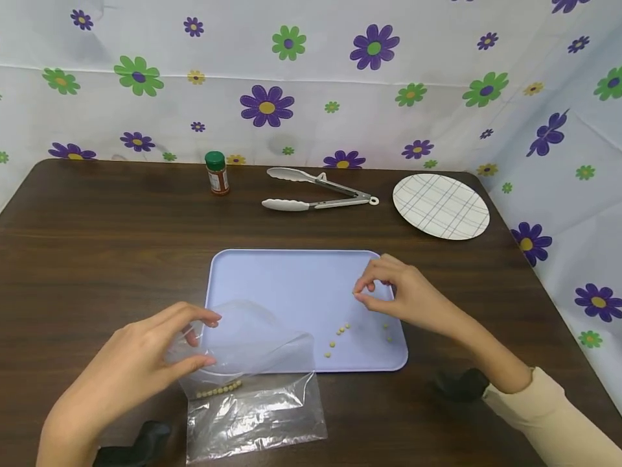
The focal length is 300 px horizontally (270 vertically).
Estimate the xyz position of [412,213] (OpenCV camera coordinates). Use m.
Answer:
(0.209, -0.046, 0.645)

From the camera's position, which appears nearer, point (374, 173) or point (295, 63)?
point (295, 63)

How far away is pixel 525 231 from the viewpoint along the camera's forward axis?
0.644 m

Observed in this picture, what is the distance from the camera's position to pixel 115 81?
0.490 metres

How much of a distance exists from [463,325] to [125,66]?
2.025ft

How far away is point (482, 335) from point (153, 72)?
607 mm

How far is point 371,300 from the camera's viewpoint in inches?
14.19

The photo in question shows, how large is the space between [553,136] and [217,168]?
2.001 ft

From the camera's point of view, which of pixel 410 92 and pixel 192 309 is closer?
pixel 192 309

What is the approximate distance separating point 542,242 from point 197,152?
0.712 m

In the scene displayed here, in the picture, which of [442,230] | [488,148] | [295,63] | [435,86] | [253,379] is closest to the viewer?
[253,379]

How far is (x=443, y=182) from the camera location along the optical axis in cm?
71.8

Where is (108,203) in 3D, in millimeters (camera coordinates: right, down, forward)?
(-405, -66, 573)

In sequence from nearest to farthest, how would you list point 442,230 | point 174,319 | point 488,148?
point 174,319 → point 442,230 → point 488,148

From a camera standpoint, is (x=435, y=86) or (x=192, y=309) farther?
(x=435, y=86)

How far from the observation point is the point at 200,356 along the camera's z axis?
0.937 feet

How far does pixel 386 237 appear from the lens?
602mm

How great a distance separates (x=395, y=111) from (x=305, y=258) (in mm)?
354

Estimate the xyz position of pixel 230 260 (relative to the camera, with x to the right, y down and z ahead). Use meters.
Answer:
(-0.136, 0.051, 0.496)

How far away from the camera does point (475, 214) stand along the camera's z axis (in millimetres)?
662

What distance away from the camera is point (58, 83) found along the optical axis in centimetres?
46.3

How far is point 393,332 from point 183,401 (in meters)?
0.318

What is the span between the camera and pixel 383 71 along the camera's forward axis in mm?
512
